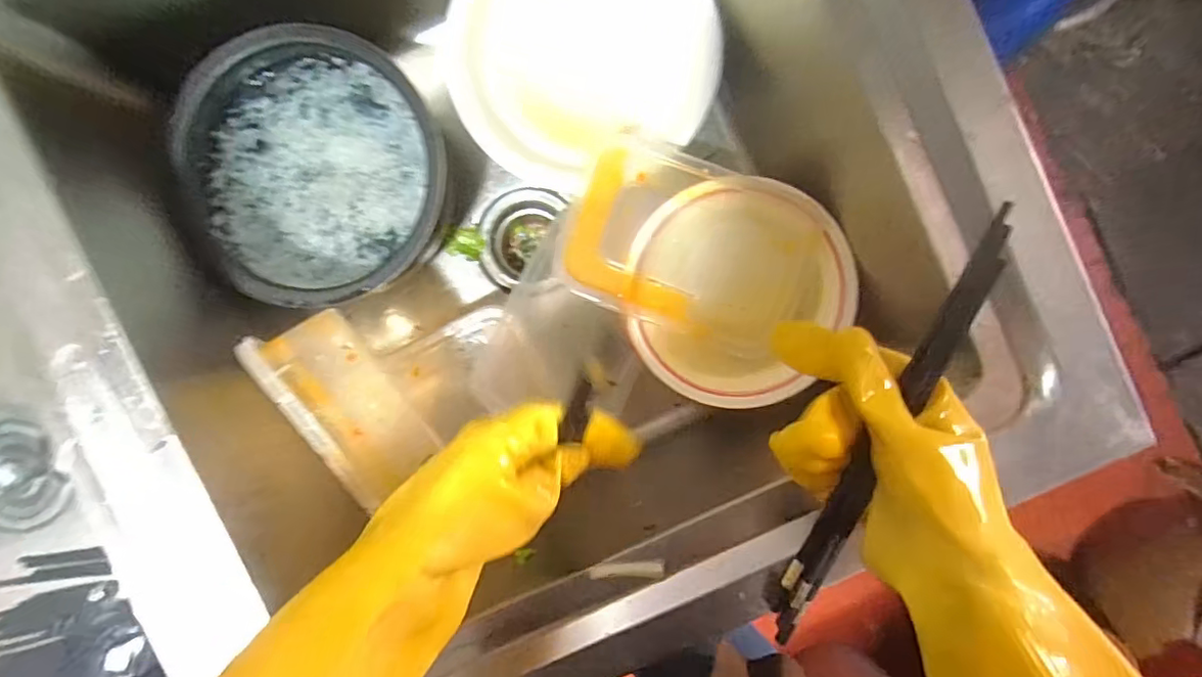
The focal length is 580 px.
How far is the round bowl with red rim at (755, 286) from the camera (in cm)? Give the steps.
Opposite edges: (742, 174), (742, 409)
Real span ≈ 20.1 cm
Span in pixels = 409 − 174 = 235 px
Depth = focal length × real span ÷ span in pixels = 580 × 20.1 ÷ 235 = 49.6 cm
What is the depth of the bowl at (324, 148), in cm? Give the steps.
Opposite edges: (307, 23), (307, 309)
Real span ≈ 26.1 cm
Span in pixels = 309 − 23 = 286 px
Depth = focal length × real span ÷ span in pixels = 580 × 26.1 ÷ 286 = 52.9 cm
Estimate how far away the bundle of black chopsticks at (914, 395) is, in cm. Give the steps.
Opposite edges: (1007, 224), (775, 622)
Real span ≈ 26.2 cm
Span in pixels = √((1007 − 775)² + (622 − 224)²) = 461 px
Depth = focal length × real span ÷ span in pixels = 580 × 26.2 ÷ 461 = 33.0 cm
